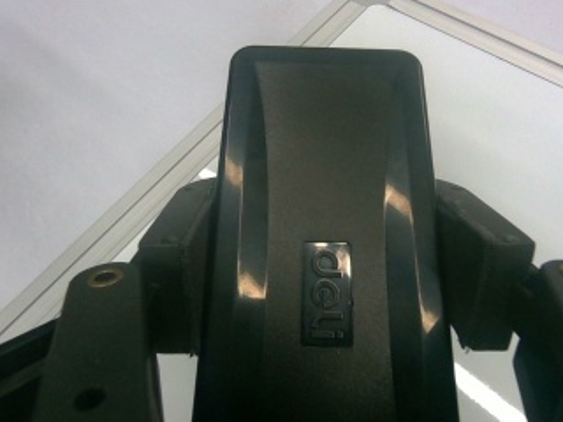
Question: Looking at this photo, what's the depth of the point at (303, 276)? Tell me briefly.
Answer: Roughly 73 mm.

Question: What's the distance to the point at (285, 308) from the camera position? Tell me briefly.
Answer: Around 71 mm.

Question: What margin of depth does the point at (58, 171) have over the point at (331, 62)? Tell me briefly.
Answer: 100 mm behind.

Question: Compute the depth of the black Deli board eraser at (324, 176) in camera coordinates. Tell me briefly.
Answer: 76 mm or so.

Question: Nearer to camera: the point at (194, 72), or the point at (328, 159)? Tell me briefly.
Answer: The nearer one is the point at (328, 159).

